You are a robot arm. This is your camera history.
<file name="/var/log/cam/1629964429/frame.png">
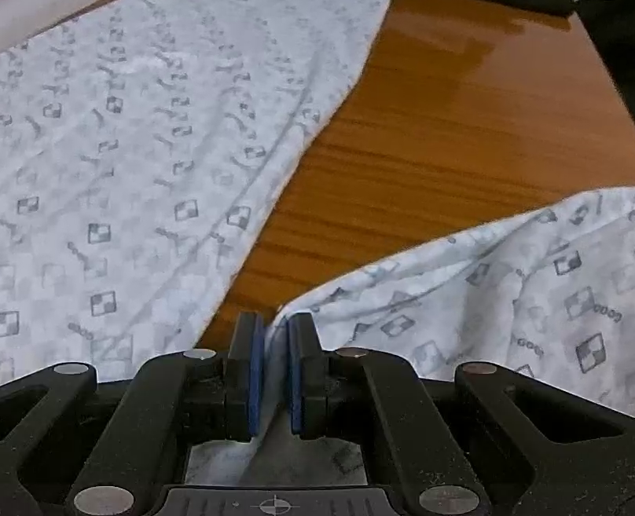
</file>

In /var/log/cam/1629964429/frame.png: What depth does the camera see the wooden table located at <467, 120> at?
approx. 31.1 centimetres
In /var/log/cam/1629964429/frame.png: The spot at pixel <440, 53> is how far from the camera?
approx. 38.4 centimetres
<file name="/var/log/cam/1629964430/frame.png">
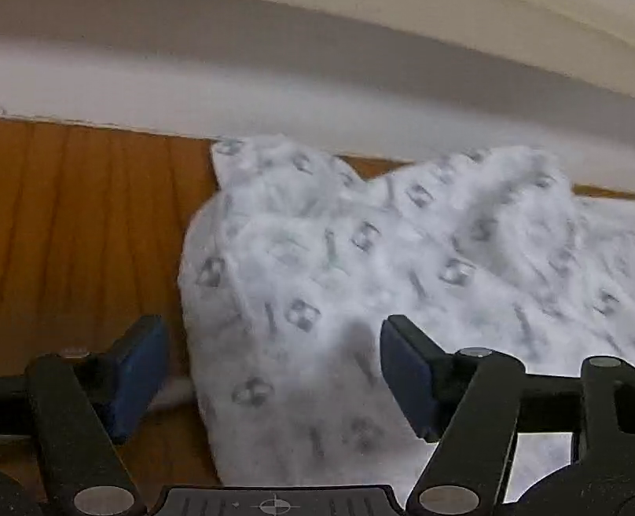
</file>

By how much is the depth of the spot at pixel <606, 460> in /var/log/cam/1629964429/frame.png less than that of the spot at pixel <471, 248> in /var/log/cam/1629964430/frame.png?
14.6 centimetres
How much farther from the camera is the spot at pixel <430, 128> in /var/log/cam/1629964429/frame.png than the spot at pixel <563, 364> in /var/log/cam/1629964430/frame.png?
10.7 centimetres
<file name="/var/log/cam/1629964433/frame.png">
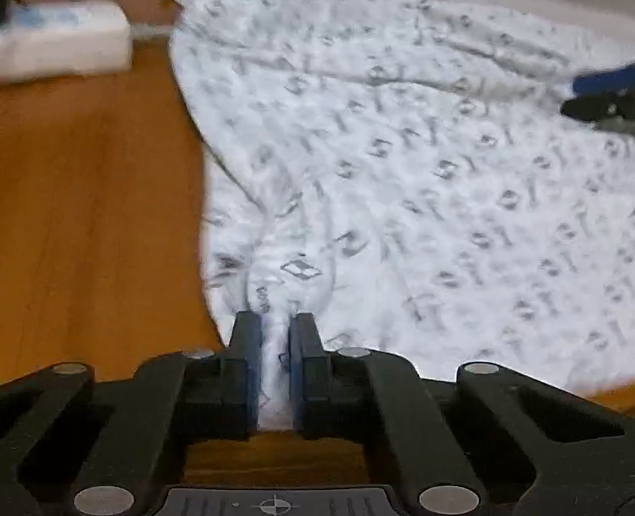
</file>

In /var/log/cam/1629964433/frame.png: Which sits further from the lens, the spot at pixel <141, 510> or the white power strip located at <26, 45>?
the white power strip located at <26, 45>
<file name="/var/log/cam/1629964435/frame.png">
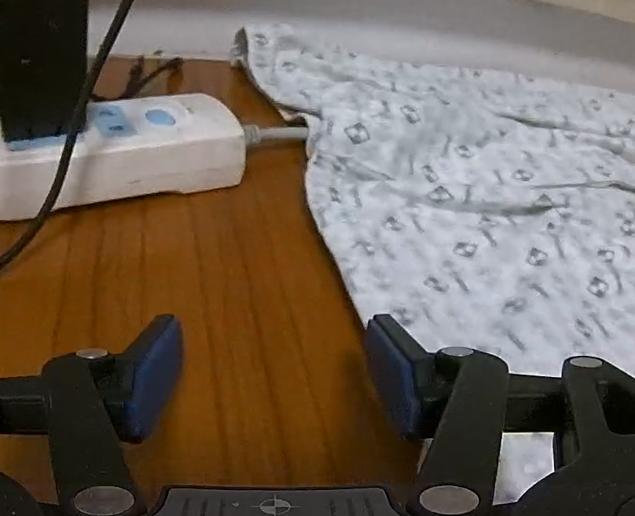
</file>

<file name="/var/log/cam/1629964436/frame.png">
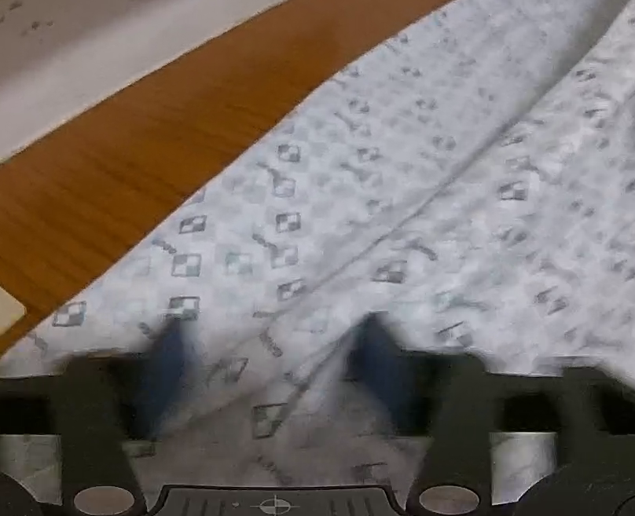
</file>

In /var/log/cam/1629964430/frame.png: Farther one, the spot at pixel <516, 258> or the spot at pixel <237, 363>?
the spot at pixel <516, 258>
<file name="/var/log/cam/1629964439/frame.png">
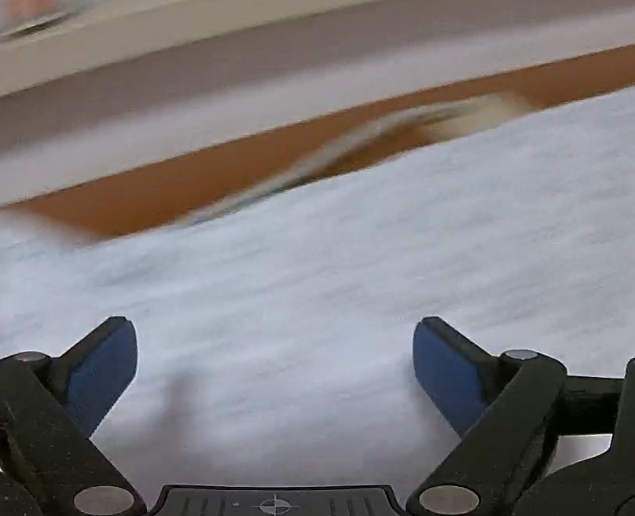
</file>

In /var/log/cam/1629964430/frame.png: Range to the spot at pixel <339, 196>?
approx. 21.5 centimetres
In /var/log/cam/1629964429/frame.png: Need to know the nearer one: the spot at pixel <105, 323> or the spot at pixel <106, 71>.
the spot at pixel <105, 323>
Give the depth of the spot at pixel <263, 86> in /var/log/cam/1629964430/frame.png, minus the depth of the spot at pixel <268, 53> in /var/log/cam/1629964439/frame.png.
-13.6 centimetres
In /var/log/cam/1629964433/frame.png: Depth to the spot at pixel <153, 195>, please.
approx. 24.5 centimetres
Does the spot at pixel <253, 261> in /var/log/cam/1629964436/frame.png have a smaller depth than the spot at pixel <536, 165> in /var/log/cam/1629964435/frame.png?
yep
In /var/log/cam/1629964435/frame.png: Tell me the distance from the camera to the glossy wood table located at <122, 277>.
approx. 20.7 centimetres
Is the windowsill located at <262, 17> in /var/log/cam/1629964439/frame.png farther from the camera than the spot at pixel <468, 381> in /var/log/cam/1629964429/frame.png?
yep
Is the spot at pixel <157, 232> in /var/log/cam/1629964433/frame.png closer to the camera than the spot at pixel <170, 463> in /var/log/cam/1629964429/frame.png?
nope
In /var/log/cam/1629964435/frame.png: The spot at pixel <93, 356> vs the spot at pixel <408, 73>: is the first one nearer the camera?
yep
